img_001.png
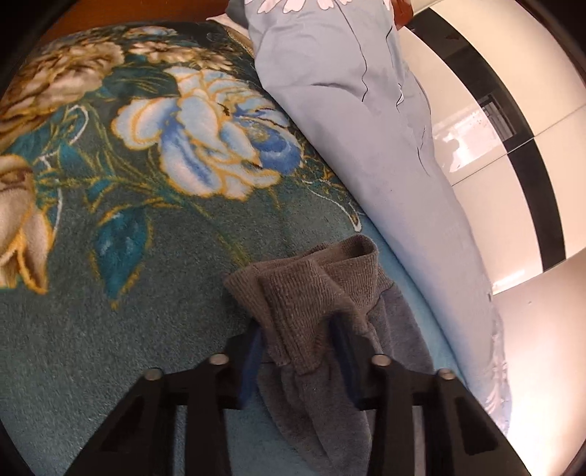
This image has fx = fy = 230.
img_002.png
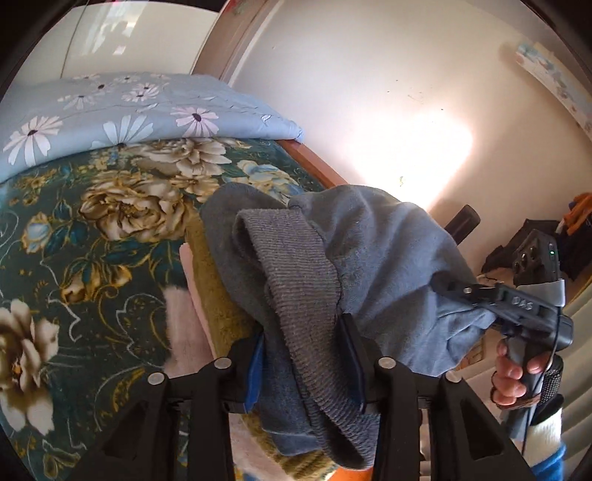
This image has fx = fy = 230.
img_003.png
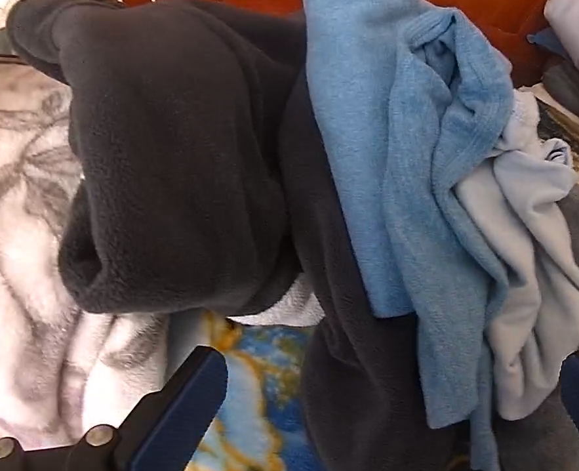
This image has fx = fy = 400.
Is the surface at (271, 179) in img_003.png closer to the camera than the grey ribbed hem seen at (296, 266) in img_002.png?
no
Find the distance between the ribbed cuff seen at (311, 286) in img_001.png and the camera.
4.3 inches
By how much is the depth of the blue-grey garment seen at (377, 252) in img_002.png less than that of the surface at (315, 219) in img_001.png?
2.1 inches
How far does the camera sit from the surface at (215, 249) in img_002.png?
5.1 inches
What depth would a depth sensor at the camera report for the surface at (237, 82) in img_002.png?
96.0 inches
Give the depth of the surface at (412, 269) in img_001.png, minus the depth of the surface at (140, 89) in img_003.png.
5.9 inches
